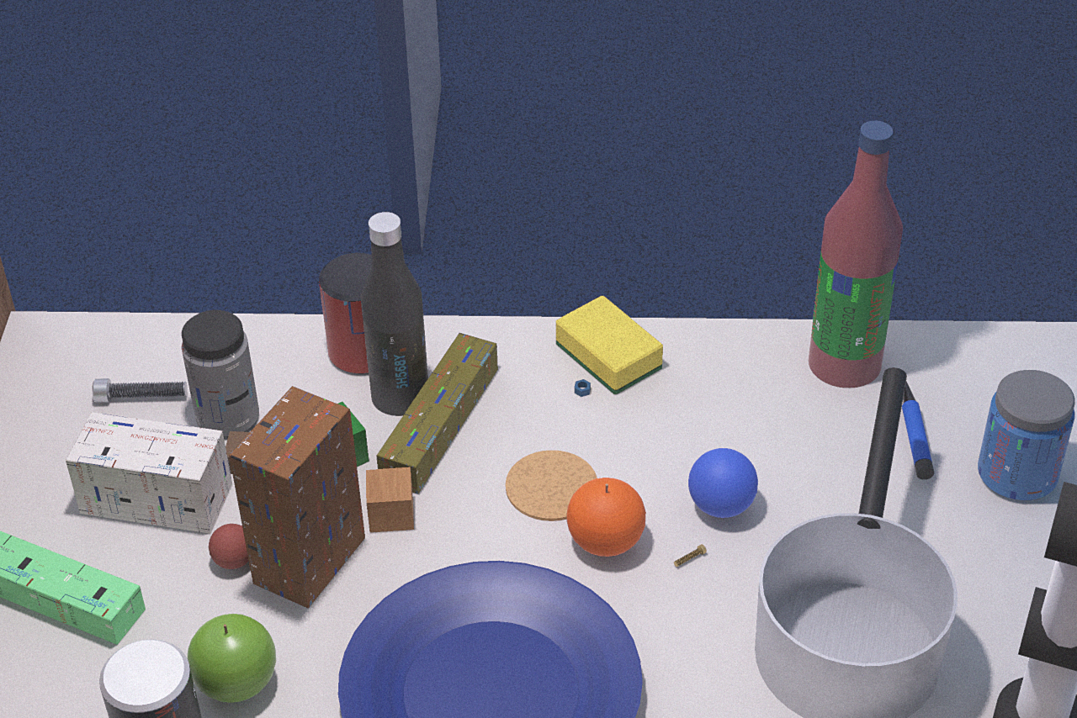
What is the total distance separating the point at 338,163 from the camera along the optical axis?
3.60m

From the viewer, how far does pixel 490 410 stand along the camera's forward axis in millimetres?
1910

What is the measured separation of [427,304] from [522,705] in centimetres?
171.6

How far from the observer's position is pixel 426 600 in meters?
1.71

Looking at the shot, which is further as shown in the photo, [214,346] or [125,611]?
[214,346]

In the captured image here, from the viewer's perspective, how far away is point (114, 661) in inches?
61.00

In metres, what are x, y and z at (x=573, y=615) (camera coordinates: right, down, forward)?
(0.032, 0.233, 1.700)

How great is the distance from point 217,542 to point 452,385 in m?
0.29

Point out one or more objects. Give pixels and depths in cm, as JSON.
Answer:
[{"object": "box", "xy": [299, 495], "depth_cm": 163.3}, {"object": "ball", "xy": [228, 546], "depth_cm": 173.3}]

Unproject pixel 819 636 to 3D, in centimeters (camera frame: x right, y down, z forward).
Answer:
(25.4, 25.1, 169.0)

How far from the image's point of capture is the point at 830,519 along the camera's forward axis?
5.495ft

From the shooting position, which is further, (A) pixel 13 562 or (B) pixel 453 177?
(B) pixel 453 177

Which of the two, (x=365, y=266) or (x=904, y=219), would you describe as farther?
(x=904, y=219)

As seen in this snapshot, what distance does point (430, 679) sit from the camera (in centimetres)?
166.1

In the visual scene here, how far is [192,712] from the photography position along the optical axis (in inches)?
61.50

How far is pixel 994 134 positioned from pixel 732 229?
0.60m

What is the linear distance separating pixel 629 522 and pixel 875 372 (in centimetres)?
35.8

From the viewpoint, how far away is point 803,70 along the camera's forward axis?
12.461 feet
